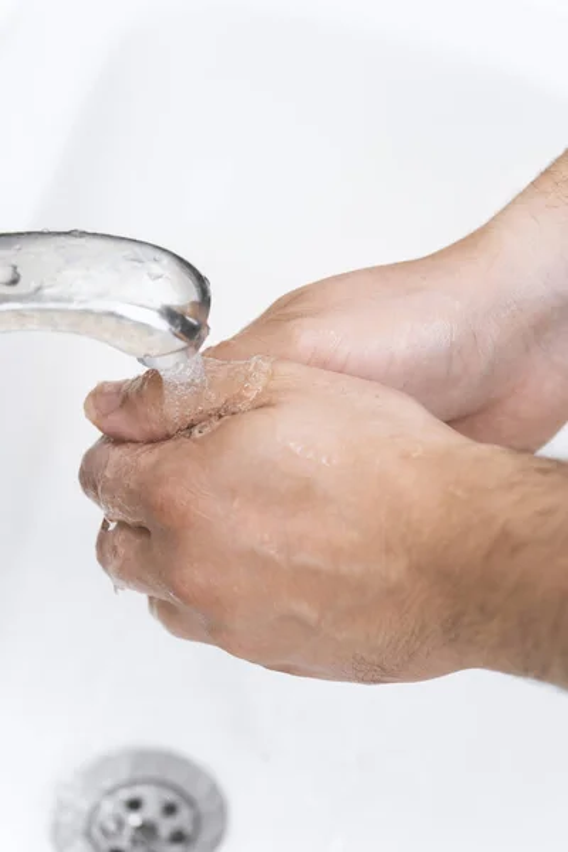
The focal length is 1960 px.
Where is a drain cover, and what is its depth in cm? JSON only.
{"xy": [139, 807], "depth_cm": 82.3}
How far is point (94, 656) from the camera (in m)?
0.84
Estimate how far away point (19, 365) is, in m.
0.81
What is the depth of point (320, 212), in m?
0.98
